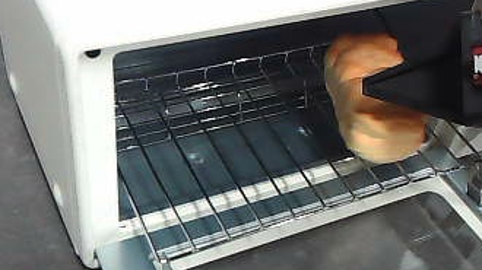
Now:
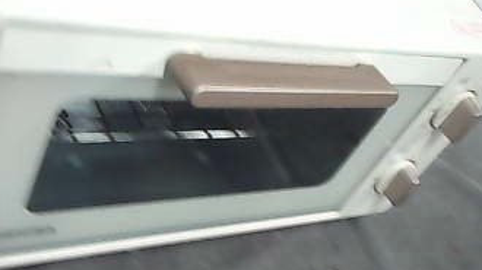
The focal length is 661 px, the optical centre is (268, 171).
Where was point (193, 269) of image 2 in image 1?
[311, 232]
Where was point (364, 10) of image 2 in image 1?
out of view
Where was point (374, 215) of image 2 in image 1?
out of view
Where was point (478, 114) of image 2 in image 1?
out of view
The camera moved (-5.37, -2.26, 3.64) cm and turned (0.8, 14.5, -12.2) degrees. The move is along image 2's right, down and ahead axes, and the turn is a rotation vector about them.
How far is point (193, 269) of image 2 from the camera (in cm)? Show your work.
Match in image 1: (311, 232)
Lens distortion: small
With the camera's turn undone = (311, 232) rotated by (-0.8, -14.5, 12.2) degrees = (128, 232)
Parallax in x = 128 - 193 = -65 px
Pixels from centre = 128 - 268 = -140 px
Depth = (focal length * move right - pixels from centre * move ahead) / parallax = (661 * (-5.37) - (-140) * 3.64) / (-65) = (-3549.57 - (-509.6)) / (-65) = -3039.97 / (-65) = 46.8 cm
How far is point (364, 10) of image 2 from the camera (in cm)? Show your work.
Match in image 1: out of view, so can't triangulate
Estimated depth ~ 38.7 cm
